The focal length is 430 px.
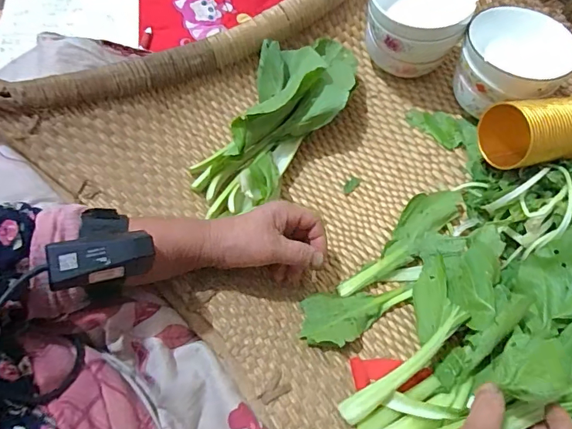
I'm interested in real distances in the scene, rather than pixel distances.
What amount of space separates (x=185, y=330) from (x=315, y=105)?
276mm

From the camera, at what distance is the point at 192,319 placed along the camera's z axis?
41.3cm

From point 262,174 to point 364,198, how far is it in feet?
0.43

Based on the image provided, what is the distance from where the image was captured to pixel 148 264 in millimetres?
340

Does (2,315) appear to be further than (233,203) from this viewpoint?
No

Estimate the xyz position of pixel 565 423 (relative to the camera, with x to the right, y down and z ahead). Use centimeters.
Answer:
(20.3, 15.1, 31.6)

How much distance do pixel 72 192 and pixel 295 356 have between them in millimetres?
264

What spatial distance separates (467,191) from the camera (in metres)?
0.51

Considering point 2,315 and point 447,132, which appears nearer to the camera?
point 2,315

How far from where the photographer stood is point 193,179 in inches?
18.99

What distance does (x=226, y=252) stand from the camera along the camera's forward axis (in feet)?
1.27

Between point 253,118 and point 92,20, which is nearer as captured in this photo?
point 253,118

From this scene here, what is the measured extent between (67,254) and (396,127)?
0.41m

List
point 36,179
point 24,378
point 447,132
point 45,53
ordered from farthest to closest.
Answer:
point 447,132 > point 45,53 > point 36,179 > point 24,378

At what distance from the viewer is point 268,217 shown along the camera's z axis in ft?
1.31

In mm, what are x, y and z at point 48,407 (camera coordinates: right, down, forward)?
(-159, 128, 313)

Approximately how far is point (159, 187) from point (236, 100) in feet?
0.53

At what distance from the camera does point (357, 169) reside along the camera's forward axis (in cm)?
53.2

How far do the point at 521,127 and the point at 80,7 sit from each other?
662 mm

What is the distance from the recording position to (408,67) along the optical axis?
54.6 centimetres

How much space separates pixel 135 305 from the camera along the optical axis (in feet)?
1.30

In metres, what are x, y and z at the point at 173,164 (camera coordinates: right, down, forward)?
(-0.123, -0.056, 0.483)

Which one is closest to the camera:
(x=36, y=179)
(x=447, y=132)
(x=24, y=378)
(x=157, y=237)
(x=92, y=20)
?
(x=24, y=378)
